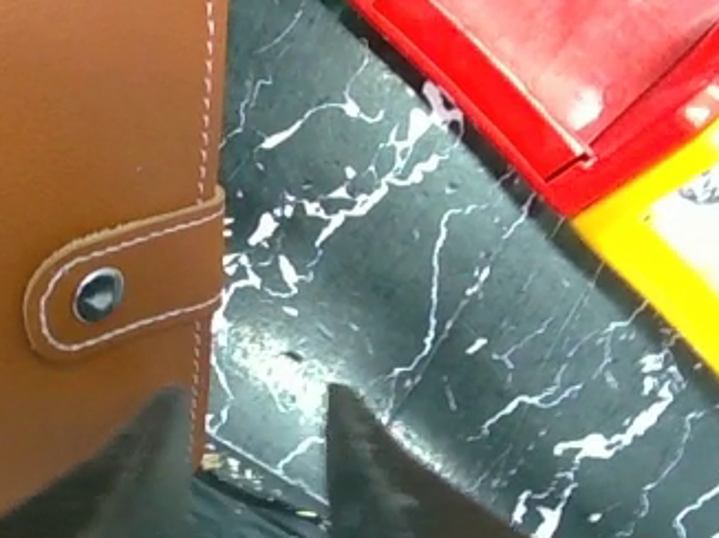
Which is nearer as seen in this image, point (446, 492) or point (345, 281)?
point (446, 492)

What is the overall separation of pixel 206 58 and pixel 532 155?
20.7cm

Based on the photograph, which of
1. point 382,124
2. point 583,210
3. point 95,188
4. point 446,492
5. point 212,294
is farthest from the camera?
point 382,124

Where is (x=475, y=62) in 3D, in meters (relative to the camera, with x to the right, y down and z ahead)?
(0.040, -0.072, 0.311)

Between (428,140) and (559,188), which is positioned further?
(428,140)

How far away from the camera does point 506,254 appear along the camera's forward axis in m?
0.359

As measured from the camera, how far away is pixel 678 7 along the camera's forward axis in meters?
0.348

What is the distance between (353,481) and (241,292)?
0.861ft

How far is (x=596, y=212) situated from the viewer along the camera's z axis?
1.036 feet

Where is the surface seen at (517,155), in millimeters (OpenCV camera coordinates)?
(56, -41, 323)

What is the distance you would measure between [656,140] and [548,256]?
8.3 centimetres

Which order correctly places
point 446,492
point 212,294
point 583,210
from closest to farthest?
point 446,492
point 212,294
point 583,210

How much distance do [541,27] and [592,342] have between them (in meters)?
0.127

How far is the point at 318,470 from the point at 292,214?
0.109 m

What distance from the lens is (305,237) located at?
0.360 metres

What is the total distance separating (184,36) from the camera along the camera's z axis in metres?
0.126

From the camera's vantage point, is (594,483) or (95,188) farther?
(594,483)

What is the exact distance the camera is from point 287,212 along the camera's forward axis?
35.9 cm

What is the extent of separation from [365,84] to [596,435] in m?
0.172

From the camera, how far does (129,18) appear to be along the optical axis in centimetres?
11.9

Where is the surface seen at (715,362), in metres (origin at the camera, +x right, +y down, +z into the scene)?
(0.128, 0.034, 0.328)

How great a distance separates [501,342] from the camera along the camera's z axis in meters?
0.362

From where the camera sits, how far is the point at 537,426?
0.365 metres
